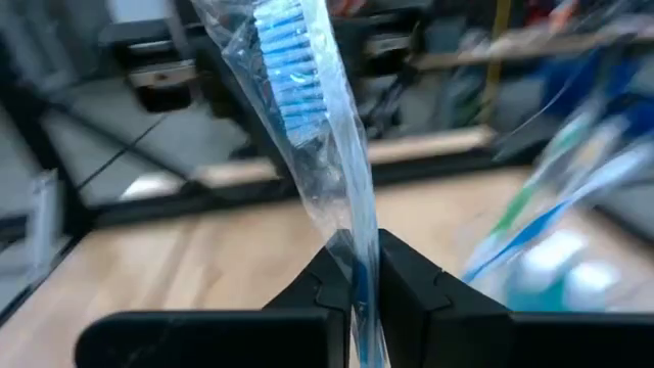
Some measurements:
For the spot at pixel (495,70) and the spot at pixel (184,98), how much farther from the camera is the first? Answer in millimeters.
~2350 mm.
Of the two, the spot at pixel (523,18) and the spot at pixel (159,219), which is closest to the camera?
The spot at pixel (159,219).
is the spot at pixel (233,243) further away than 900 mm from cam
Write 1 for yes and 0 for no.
0
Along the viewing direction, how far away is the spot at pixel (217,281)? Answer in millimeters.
~398 mm.
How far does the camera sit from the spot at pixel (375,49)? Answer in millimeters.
~217 mm.
